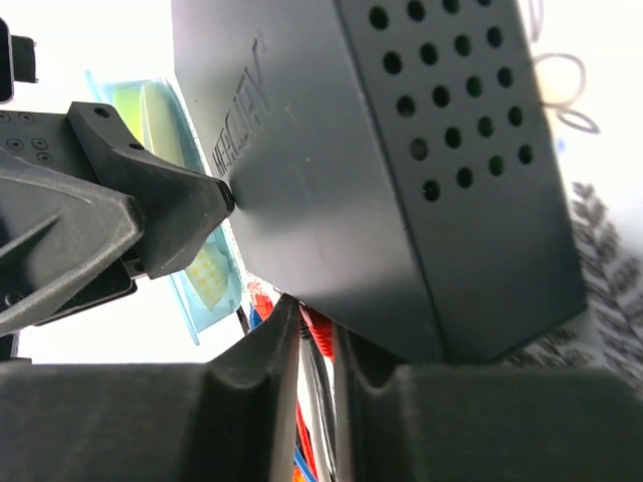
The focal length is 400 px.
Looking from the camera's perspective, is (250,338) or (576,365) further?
(250,338)

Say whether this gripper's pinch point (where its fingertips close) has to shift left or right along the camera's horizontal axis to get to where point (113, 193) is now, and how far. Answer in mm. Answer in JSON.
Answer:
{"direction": "left", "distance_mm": 64}

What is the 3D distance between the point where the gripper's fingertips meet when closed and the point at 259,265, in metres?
0.03

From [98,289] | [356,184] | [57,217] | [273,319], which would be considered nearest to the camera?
[356,184]

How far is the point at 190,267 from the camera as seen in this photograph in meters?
0.52

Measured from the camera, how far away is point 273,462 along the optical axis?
6.8 centimetres

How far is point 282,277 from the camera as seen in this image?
0.13 meters

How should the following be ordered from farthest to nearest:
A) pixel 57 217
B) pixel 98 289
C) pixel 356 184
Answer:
pixel 98 289, pixel 57 217, pixel 356 184

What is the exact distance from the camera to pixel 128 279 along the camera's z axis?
19.3 cm

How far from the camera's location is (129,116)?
0.45 meters

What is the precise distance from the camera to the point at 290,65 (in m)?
0.07

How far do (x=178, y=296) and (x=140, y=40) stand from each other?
1.206ft

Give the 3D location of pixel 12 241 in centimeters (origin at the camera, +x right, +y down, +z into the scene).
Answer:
(-11.2, -0.1, 14.1)

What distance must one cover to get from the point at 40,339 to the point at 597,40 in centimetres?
77.5

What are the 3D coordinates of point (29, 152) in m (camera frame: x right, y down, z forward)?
(-0.137, -0.044, 0.183)

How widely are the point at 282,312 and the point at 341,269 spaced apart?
38 millimetres

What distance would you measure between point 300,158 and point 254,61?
0.94 inches

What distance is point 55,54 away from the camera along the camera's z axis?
0.53 metres

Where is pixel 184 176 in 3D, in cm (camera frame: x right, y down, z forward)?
(-5.6, -2.8, 16.0)

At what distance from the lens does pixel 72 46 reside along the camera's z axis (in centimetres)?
53.0

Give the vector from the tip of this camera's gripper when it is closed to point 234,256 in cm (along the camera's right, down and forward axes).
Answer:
(-10.9, -0.5, 34.9)

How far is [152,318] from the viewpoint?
694 millimetres

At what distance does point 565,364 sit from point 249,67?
0.277ft

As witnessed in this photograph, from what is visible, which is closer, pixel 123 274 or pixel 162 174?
pixel 162 174

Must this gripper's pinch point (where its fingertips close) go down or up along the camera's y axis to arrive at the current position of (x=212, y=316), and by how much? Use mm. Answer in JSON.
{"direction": "down", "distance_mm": 79}

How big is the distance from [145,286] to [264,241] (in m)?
0.61

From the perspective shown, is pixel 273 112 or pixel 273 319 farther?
pixel 273 319
